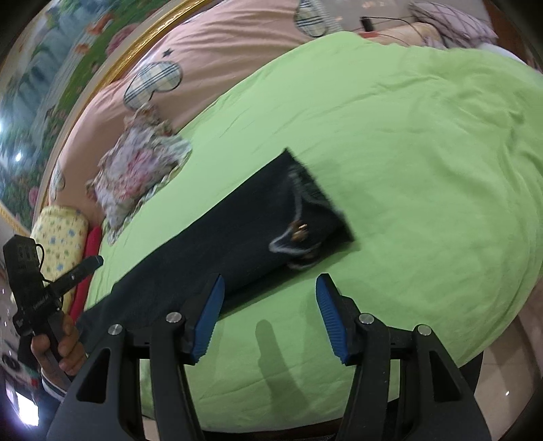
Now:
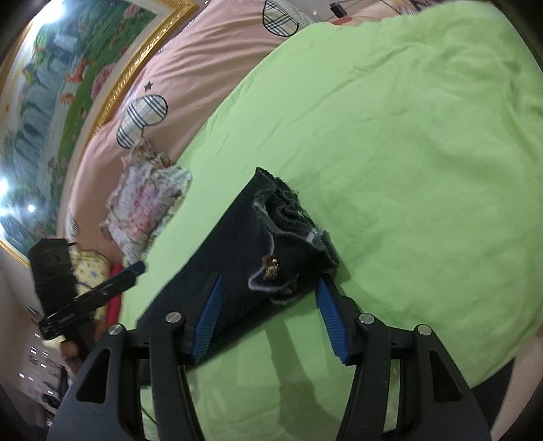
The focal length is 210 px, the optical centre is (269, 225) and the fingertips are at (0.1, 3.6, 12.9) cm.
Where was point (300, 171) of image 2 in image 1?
[320, 160]
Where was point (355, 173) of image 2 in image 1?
[373, 170]
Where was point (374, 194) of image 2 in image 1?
[388, 189]
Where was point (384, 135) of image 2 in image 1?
[402, 146]
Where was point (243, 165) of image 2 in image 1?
[255, 147]
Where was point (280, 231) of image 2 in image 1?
[313, 201]
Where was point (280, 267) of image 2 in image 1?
[309, 231]
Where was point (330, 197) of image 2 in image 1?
[348, 185]
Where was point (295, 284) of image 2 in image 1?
[316, 251]
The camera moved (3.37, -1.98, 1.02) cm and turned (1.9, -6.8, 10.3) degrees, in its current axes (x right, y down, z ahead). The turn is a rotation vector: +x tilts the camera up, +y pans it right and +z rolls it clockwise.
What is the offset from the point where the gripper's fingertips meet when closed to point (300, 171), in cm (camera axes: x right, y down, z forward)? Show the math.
Same point in image 1: (320, 160)
Lens distortion: small
Without the rotation = (320, 160) rotated by (-1.9, 6.8, -10.3) degrees = (334, 155)
Disparity in x = 334 - 300 = 34 px
Pixels from centre = 334 - 269 = 65 px
Depth = (focal length · move right - pixels from centre · move ahead) / disparity = (210 · 3.37 - 65 · 1.02) / 34 = (707.7 - 66.3) / 34 = 641.4 / 34 = 18.9 cm
Right of the camera = (x - centre x) · depth / focal length = (300 - 269) · 18.9 / 210 = 2.8 cm
Down from the camera = (y - centre y) · depth / focal length = (171 - 225) · 18.9 / 210 = -4.9 cm
Offset = (right, down, depth) - fingertips = (2.8, -4.9, 18.9) - (0.1, 3.6, 12.9) = (2.7, -8.5, 6.0) cm
Between the fingers? no
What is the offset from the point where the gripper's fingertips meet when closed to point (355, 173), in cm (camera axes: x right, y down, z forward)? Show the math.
Same point in image 1: (373, 170)
Lens distortion: too large to triangulate
Depth by eye ≈ 13.1 cm
Right of the camera ≈ 5.8 cm
Down from the camera ≈ -3.5 cm
Offset = (right, down, depth) - fingertips = (5.8, -3.5, 13.1) - (0.1, 3.6, 12.9) = (5.7, -7.1, 0.2) cm
Between the fingers? no
